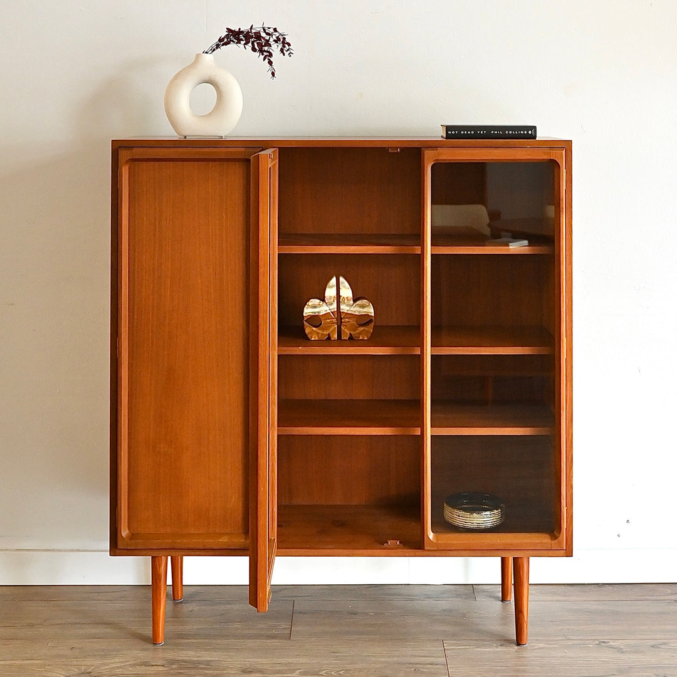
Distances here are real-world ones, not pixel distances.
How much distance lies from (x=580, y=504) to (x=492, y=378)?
653 mm

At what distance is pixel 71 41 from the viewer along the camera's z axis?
2297mm

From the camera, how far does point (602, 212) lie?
2.34 metres

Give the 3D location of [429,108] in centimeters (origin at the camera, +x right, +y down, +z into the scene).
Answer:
(27, -69, 232)

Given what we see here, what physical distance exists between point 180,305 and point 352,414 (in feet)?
1.99

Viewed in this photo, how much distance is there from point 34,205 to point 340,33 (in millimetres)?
1061

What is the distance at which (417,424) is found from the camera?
2061 mm

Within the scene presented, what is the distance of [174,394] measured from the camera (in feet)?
6.19

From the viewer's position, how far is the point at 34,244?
2352 millimetres

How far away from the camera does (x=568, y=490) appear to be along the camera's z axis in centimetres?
200

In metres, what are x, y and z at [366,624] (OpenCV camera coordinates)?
(0.08, 0.81, 2.18)

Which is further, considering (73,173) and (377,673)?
(73,173)

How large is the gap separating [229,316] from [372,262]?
1.95ft

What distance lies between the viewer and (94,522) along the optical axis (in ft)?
7.94

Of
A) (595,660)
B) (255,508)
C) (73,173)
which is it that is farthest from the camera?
(73,173)

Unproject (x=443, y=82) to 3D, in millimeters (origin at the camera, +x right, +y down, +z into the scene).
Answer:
(317, -772, 2316)

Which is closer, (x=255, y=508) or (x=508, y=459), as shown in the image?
(x=255, y=508)

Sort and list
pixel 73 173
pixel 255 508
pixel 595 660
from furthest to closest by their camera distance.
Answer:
1. pixel 73 173
2. pixel 595 660
3. pixel 255 508

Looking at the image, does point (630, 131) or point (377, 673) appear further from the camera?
point (630, 131)

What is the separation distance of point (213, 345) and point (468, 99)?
3.64ft

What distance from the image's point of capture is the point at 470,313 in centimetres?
201

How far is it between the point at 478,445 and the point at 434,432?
0.13 metres

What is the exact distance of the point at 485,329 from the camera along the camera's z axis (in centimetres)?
202
